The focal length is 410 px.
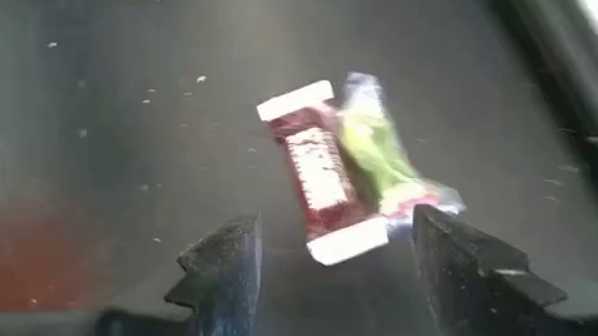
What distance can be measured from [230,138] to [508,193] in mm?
128

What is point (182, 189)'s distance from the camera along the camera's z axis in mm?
189

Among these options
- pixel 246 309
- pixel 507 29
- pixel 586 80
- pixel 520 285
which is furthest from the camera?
pixel 507 29

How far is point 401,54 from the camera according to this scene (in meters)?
0.196

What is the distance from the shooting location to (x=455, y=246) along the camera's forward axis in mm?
83

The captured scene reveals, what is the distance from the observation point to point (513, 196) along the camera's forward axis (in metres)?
0.180

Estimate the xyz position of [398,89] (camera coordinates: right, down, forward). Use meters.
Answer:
(0.047, -0.037, 0.192)

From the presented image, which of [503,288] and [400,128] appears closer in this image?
[503,288]

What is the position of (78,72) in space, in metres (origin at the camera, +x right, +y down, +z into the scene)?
(-0.112, -0.049, 0.203)

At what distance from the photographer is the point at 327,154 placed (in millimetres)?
178

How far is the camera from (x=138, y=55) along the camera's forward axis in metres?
0.203

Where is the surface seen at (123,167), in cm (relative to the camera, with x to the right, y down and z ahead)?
(-8.3, 0.0, 19.2)

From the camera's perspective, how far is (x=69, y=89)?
201mm

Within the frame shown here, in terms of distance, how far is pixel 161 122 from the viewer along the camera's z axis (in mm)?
195

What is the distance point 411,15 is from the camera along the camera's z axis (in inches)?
7.86

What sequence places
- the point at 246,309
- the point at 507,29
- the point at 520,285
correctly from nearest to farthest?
the point at 520,285
the point at 246,309
the point at 507,29

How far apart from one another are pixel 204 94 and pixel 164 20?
4.7cm

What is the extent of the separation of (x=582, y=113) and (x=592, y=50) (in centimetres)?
2.7

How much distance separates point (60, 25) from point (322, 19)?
5.37 inches

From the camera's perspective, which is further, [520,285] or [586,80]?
[586,80]

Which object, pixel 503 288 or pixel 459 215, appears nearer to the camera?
pixel 503 288

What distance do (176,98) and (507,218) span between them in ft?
0.532

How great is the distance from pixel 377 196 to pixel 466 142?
52 millimetres
